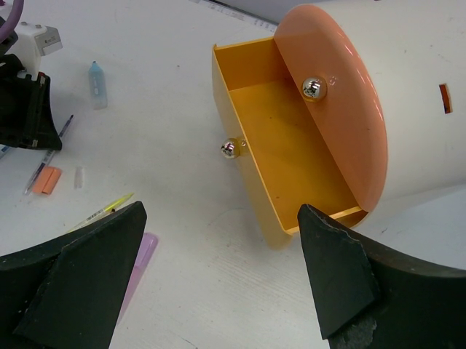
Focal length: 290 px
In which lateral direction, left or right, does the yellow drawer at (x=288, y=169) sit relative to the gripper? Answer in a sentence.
To center on the yellow drawer, the arm must translate right.
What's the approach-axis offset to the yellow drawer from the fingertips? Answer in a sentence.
The approach-axis offset between the TCP and the yellow drawer is 5.5 inches.
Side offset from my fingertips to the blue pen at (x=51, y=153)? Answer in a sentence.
For the fingers to line up with the blue pen at (x=51, y=153), the hand should shift 11.1 inches left.
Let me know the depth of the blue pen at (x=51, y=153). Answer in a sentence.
The blue pen at (x=51, y=153) sits 17.6 inches from the camera.
